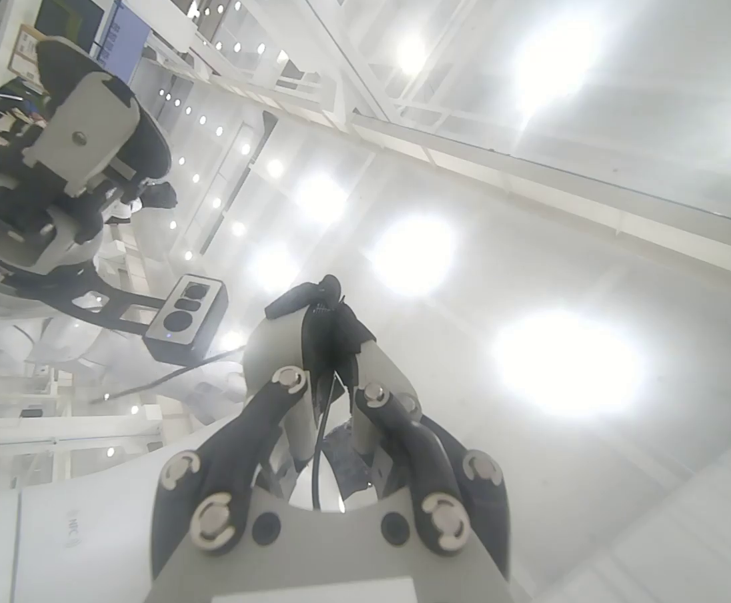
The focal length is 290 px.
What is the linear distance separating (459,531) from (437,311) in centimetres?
399.2

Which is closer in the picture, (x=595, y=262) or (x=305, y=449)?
(x=305, y=449)

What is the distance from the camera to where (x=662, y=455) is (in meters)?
2.82

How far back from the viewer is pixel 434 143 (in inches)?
162.28

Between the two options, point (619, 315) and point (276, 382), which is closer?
point (276, 382)

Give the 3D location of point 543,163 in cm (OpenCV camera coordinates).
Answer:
(190.4, -149.0, 354.3)

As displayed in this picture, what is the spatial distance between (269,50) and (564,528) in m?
8.23

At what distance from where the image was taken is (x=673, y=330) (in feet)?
9.52

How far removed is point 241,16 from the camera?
5.34 metres

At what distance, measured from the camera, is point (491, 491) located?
0.227 feet

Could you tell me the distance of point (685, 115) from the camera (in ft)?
9.60

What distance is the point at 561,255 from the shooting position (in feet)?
11.22

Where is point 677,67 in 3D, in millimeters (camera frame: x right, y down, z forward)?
(2688, -2022, 2995)

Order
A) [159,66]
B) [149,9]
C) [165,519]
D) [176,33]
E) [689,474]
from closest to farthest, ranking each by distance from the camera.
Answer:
[165,519]
[689,474]
[149,9]
[176,33]
[159,66]

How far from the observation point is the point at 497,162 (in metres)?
3.65

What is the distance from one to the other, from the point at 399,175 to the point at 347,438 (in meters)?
4.55

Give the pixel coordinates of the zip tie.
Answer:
(320, 433)

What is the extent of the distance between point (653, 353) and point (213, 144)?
26.129 ft
